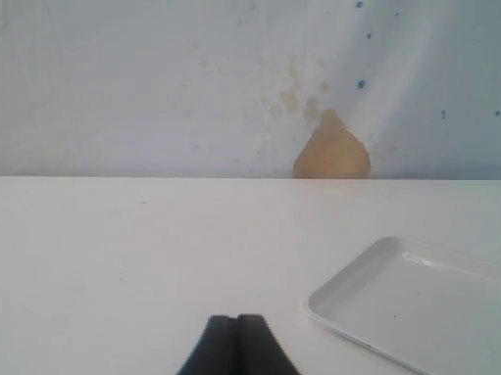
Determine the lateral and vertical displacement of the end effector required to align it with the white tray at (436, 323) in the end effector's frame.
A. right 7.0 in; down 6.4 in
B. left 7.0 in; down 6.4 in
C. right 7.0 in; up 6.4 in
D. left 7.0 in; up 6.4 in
A.
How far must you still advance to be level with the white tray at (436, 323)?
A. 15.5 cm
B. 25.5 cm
B.
